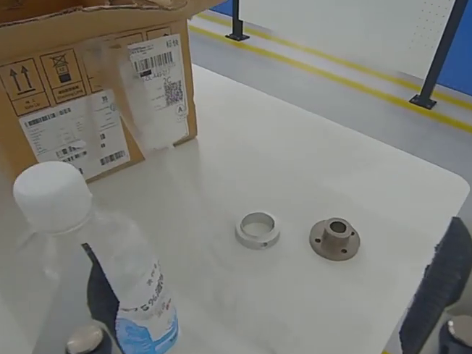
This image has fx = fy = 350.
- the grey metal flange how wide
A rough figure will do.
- Around 0.05 m across.
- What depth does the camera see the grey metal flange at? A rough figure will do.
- It's roughly 0.36 m from the lens.
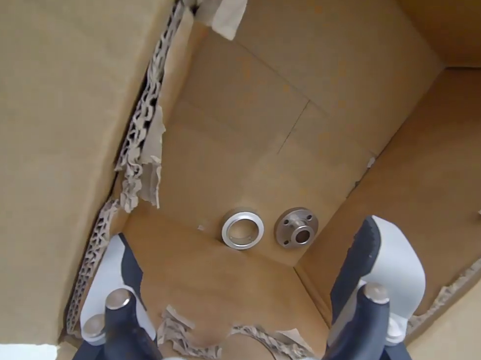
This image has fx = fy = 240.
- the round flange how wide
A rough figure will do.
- Around 0.06 m across.
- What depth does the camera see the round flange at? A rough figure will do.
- It's roughly 0.28 m from the lens.
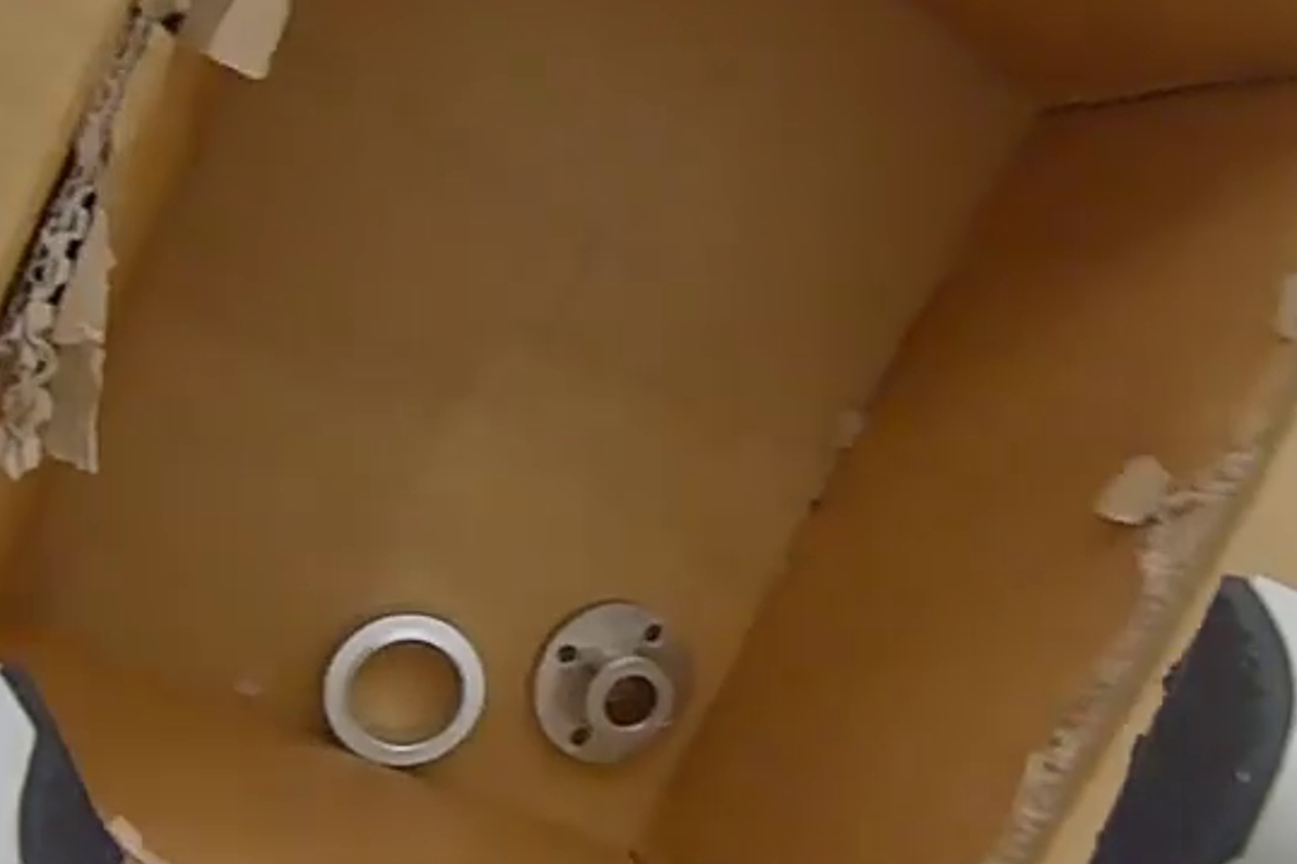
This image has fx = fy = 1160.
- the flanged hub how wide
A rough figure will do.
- Around 0.05 m across.
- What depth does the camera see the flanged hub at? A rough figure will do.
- It's roughly 0.38 m from the lens.
